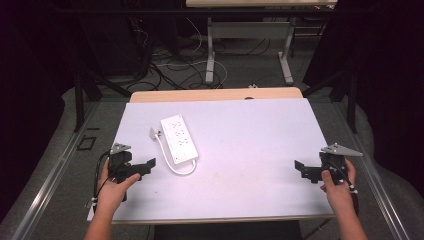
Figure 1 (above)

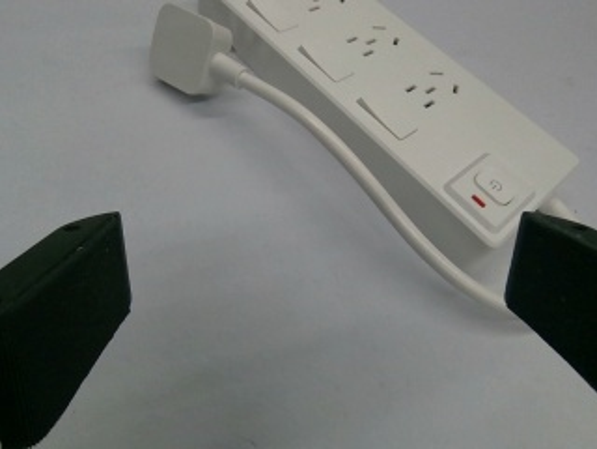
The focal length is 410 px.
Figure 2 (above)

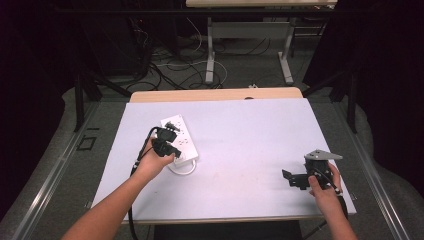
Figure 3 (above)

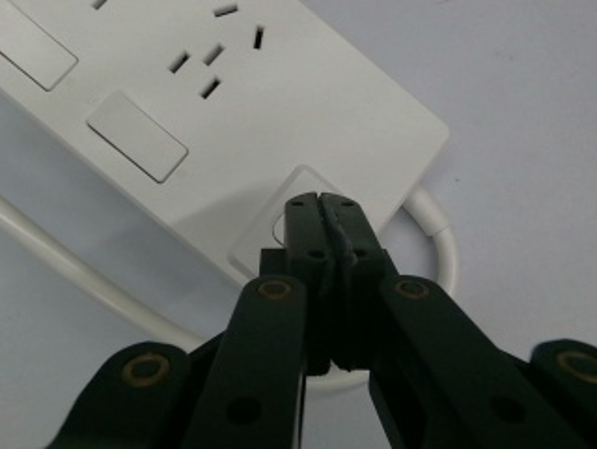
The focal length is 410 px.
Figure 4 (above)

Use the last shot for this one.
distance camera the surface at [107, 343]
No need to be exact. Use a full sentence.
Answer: The camera sees the surface at [107, 343] at a depth of 14 cm.
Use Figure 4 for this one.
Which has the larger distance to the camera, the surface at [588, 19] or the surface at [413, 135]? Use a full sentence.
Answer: Comparing the surface at [413, 135] and the surface at [588, 19], the more distant object is the surface at [588, 19].
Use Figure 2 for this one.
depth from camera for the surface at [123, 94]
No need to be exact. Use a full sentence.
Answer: The camera sees the surface at [123, 94] at a depth of 20 cm.
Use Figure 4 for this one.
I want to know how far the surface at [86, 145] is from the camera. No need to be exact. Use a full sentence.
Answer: The surface at [86, 145] has a depth from the camera of 12 cm.
